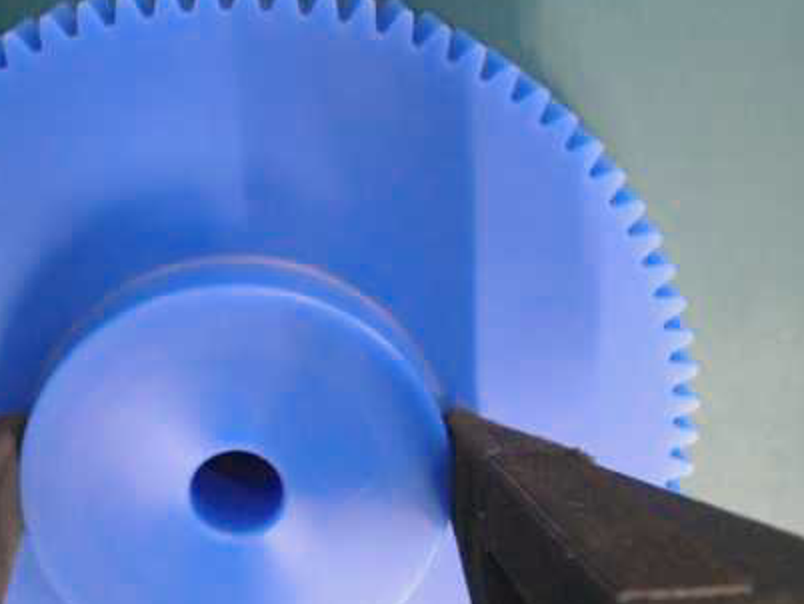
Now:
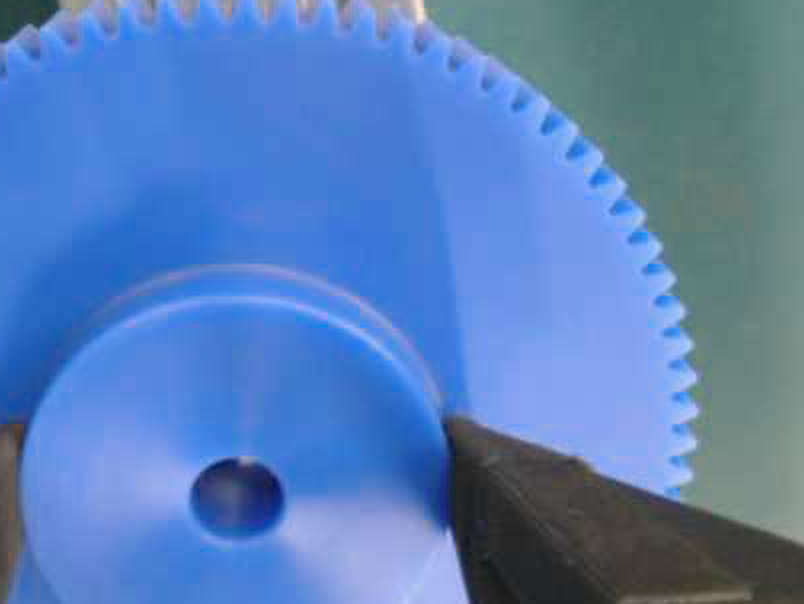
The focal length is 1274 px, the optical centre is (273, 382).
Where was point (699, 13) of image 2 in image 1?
out of view
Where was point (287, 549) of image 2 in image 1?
moved
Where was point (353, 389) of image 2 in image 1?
moved
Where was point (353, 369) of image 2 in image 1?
moved
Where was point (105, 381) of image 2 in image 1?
moved
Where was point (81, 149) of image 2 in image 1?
out of view
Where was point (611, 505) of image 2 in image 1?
on the gripper
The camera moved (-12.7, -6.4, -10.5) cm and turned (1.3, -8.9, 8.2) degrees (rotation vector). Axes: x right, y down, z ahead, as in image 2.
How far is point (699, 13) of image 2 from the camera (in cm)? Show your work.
Match in image 1: out of view, so can't triangulate
Depth ~ 24.1 cm
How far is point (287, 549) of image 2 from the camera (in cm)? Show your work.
Match in image 1: it moved, so can't triangulate
Depth ~ 14.7 cm
